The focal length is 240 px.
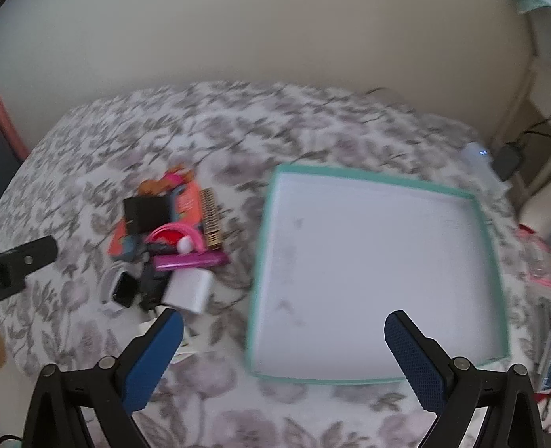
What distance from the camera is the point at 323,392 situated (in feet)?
0.605

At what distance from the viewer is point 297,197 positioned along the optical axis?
302 millimetres

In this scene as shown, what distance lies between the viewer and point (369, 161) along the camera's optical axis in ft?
1.121

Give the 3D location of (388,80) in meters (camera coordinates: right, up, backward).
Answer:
(0.253, 0.333, -0.443)

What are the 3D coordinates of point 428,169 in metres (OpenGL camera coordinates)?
(0.247, 0.094, -0.336)

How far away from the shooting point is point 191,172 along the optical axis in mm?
331

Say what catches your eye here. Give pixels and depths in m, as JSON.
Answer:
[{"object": "box", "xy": [483, 235], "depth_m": 0.247}, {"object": "purple bar", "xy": [189, 262], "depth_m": 0.224}]

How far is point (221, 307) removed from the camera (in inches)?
9.25

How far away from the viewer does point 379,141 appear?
1.206 ft

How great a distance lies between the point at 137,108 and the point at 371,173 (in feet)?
1.791

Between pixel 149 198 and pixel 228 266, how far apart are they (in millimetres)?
122

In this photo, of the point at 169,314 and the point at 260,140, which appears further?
the point at 260,140

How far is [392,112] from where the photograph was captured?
42.3cm

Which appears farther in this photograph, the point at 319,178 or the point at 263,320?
the point at 319,178

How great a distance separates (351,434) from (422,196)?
12.08 inches

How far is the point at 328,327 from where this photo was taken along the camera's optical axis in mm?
218

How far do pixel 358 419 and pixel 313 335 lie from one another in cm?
10.1

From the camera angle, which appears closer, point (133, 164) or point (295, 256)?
point (295, 256)
